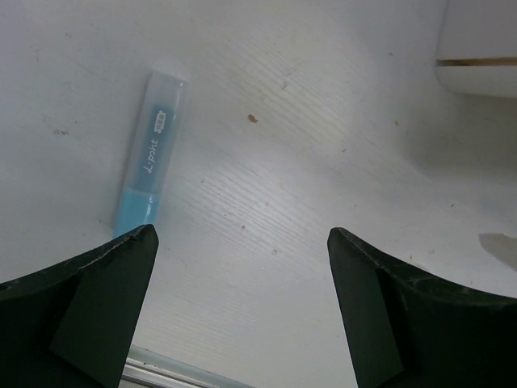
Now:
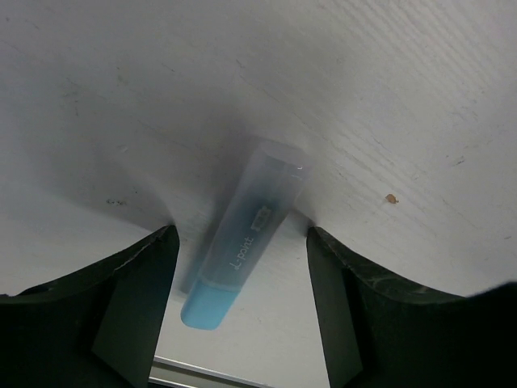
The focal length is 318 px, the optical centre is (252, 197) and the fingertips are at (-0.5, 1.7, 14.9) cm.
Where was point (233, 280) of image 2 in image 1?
[148, 185]
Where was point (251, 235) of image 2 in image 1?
[156, 138]
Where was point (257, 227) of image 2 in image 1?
[158, 129]
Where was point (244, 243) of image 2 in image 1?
[151, 145]
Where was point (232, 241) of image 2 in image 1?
[142, 147]
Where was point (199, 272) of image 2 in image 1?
[123, 187]
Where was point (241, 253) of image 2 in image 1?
[151, 155]
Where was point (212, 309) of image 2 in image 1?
[136, 216]
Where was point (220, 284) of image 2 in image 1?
[138, 191]
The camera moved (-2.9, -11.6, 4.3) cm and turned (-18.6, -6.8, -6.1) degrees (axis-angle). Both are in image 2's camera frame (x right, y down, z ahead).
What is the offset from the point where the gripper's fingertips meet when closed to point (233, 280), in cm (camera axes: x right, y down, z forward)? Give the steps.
Same point in image 1: (148, 185)
Lens distortion: small
Without the rotation = (148, 185) rotated by (18.6, 6.8, 6.1) degrees = (190, 69)
Parallax in y = 69 - 280 = -211 px
Pixels from centre = 69 - 197 = -128 px
Depth = (focal length * move down - pixels from centre * move ahead) / parallax = (318 * (-11.6) - (-128) * 4.3) / (-211) = (-3688.8 - (-550.4)) / (-211) = -3138.4 / (-211) = 14.9 cm
Right of the camera = (x - centre x) * depth / focal length = (233 - 252) * 14.9 / 318 = -0.9 cm
Down from the camera = (y - centre y) * depth / focal length = (280 - 197) * 14.9 / 318 = 3.9 cm
Offset = (right, down, depth) - fingertips = (-0.9, 3.9, 14.9) - (-0.5, 1.7, 14.9) = (-0.4, 2.2, 0.0) cm
Between the fingers? maybe
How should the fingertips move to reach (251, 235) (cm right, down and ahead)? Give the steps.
Same point in image 1: (156, 138)
Lens distortion: small
Without the rotation = (156, 138) rotated by (18.6, 6.8, 6.1) degrees = (200, 14)
Parallax in y = 14 - 235 = -221 px
Pixels from centre = 14 - 197 = -183 px
Depth = (focal length * move down - pixels from centre * move ahead) / parallax = (318 * (-11.6) - (-183) * 4.3) / (-221) = (-3688.8 - (-786.9)) / (-221) = -2901.9 / (-221) = 13.1 cm
Right of the camera = (x - centre x) * depth / focal length = (251 - 252) * 13.1 / 318 = 0.0 cm
Down from the camera = (y - centre y) * depth / focal length = (235 - 197) * 13.1 / 318 = 1.6 cm
Offset = (right, down, depth) - fingertips = (0.0, 1.6, 13.1) - (-0.5, 1.7, 14.9) = (0.5, -0.1, -1.8) cm
Between the fingers? maybe
